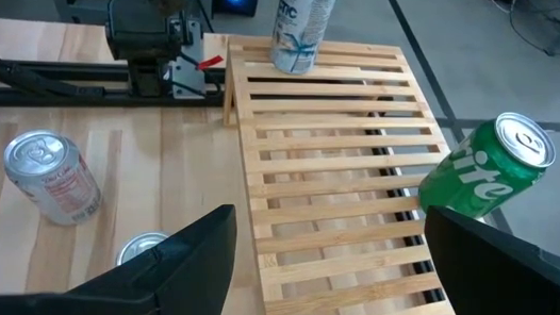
Would pushing the green can seen at [497, 163] toward the tall silver can seen at [306, 3] send it rightward in this image?
[1] yes
[2] no
[2]
To place a cup beside the green can seen at [497, 163] on the side away from the tall silver can seen at [306, 3], should it go right or left of the green can seen at [497, 163] in the image?
[1] left
[2] right
[2]
